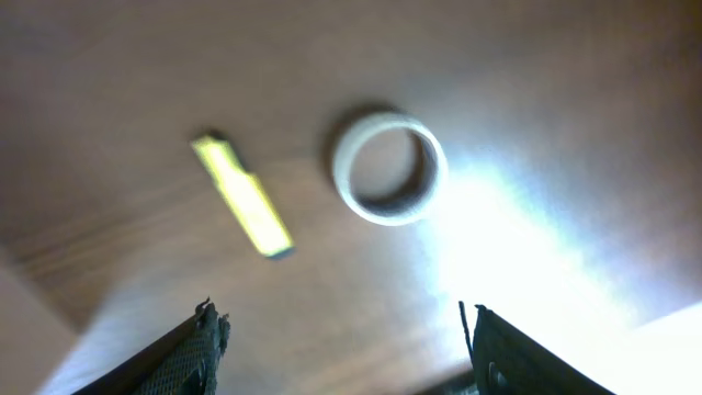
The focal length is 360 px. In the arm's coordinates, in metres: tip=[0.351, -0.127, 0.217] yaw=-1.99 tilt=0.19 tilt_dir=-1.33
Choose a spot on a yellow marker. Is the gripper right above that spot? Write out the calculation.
Yellow marker: pixel (239, 188)
Going straight down, the gripper lands at: (310, 157)
Error right in the image ≈ -0.058 m
Error up in the image ≈ -0.022 m
Image right, in the arm's axes = (cos(yaw), sin(yaw)) = (cos(-1.99), sin(-1.99)) = (-0.407, -0.913)
Image up, in the arm's axes = (-sin(yaw), cos(yaw)) = (0.913, -0.407)
Move = error right × image right + error up × image up = -0.058 × (-0.407, -0.913) + (-0.022) × (0.913, -0.407) = (0.004, 0.062) m
Target = tip + move = (0.351, -0.127) + (0.004, 0.062) = (0.355, -0.065) m
Length of the move = √(0.004² + 0.062²) = 0.062 m
Lined up (within 0.02 m)? 0.062 ≥ 0.02, so no
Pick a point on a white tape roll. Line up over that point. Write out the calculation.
White tape roll: pixel (400, 212)
Going straight down, the gripper lands at: (310, 157)
Error right in the image ≈ 0.078 m
Error up in the image ≈ -0.048 m
Image right, in the arm's axes = (cos(yaw), sin(yaw)) = (cos(-1.99), sin(-1.99)) = (-0.407, -0.913)
Image up, in the arm's axes = (-sin(yaw), cos(yaw)) = (0.913, -0.407)
Move = error right × image right + error up × image up = 0.078 × (-0.407, -0.913) + (-0.048) × (0.913, -0.407) = (-0.076, -0.052) m
Target = tip + move = (0.351, -0.127) + (-0.076, -0.052) = (0.275, -0.179) m
Length of the move = √((-0.076)² + (-0.052)²) = 0.092 m
Already lined up (within 0.02 m)? 0.092 ≥ 0.02, so no
